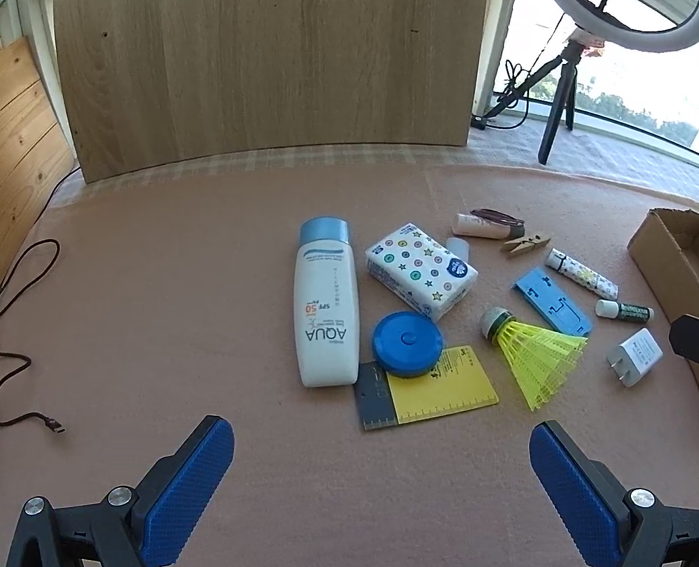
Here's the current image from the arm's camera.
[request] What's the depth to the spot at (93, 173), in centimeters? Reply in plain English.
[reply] 41.1 cm, roughly.
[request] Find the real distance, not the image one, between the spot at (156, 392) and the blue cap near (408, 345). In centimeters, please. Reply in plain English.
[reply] Roughly 19.2 cm.
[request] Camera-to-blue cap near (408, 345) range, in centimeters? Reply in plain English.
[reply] 24.4 cm, roughly.
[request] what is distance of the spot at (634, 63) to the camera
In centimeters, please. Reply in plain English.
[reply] The spot at (634, 63) sits about 43.5 cm away.
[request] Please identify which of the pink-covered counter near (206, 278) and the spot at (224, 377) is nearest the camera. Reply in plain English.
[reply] The spot at (224, 377) is closest.
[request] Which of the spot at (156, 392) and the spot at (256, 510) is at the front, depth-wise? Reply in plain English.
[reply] The spot at (256, 510) is closer to the camera.
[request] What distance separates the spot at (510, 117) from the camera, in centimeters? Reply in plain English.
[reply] It's 51.8 cm away.
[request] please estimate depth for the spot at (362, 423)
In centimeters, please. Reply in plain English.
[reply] About 22.3 cm.
